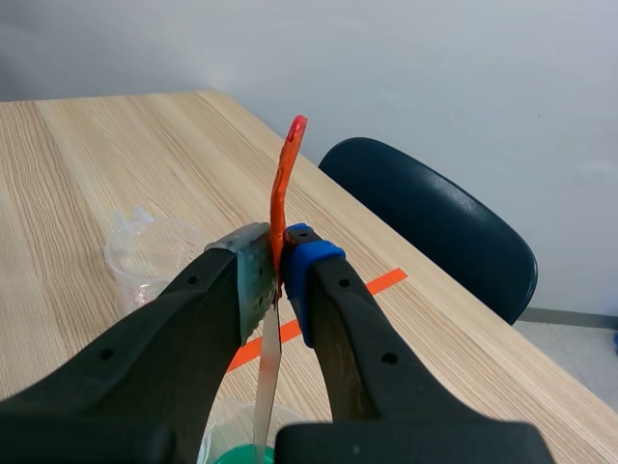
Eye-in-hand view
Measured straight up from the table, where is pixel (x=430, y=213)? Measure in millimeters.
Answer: About 29 mm.
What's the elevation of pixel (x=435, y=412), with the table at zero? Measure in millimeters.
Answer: About 316 mm.
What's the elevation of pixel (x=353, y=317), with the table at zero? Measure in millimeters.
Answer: About 307 mm.
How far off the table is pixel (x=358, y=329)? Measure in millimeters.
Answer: About 308 mm.
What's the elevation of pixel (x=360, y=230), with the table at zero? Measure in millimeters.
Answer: About 0 mm.
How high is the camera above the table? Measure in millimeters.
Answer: About 366 mm.
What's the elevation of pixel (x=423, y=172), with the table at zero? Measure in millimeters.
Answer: About 68 mm.
